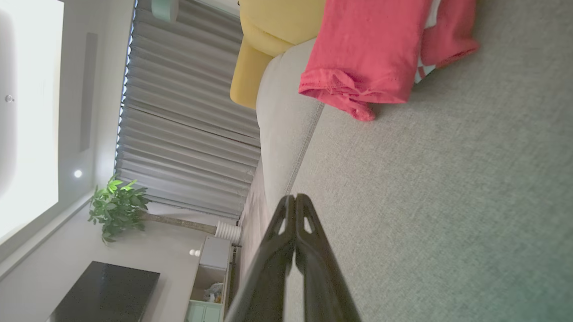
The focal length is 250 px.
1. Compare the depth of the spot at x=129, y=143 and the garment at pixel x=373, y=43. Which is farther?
The spot at x=129, y=143.
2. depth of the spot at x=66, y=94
Roughly 278 centimeters.
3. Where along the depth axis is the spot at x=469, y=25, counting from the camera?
Roughly 15 centimeters.
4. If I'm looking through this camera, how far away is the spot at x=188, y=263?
Roughly 303 centimeters.
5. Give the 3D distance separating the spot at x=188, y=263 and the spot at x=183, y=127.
Roughly 190 centimeters.
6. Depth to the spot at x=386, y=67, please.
Roughly 17 centimeters.
